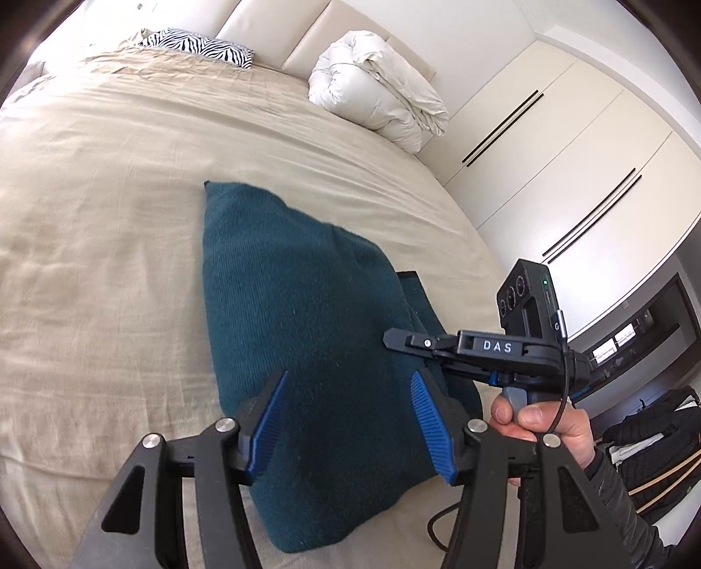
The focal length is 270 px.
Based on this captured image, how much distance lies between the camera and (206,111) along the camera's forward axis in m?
0.376

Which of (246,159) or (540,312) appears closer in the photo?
(540,312)

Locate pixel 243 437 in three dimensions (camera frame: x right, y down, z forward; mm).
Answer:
(-32, 40, 68)

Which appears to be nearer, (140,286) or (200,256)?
(140,286)

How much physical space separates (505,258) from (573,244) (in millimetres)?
522

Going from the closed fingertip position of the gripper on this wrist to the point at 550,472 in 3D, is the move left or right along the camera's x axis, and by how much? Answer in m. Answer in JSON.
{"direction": "right", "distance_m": 0.054}

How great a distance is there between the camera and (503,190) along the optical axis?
64.15 inches

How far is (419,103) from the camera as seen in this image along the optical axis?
984 millimetres

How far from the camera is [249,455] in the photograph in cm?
6.3

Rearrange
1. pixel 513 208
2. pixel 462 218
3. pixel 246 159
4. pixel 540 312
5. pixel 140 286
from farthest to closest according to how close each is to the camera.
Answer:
pixel 513 208, pixel 462 218, pixel 246 159, pixel 540 312, pixel 140 286

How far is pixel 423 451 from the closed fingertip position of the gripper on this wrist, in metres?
0.136

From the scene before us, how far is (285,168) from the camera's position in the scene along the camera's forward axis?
39.9 cm

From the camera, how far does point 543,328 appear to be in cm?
19.1

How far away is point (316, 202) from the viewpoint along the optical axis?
0.388 m

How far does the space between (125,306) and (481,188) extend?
2202 millimetres

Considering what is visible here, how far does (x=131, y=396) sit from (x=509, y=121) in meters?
2.512

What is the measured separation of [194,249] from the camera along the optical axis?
208 mm

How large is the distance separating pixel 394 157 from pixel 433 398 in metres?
1.103

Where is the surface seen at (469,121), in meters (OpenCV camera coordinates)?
(1.055, -1.613, 1.802)

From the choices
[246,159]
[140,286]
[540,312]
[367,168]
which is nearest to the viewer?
[140,286]

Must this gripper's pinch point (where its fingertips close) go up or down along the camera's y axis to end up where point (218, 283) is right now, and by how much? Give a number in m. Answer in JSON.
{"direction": "up", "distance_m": 0.049}

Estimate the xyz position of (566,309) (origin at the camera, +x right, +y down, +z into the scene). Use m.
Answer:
(1.334, 0.040, 1.265)

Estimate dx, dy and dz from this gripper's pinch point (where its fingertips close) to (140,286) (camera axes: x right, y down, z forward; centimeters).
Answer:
(-15.8, -4.7, 2.7)

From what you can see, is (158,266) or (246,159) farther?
(246,159)

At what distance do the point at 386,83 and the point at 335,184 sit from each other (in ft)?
2.844

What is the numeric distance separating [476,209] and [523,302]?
192.7 centimetres

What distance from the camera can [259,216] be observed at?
0.214m
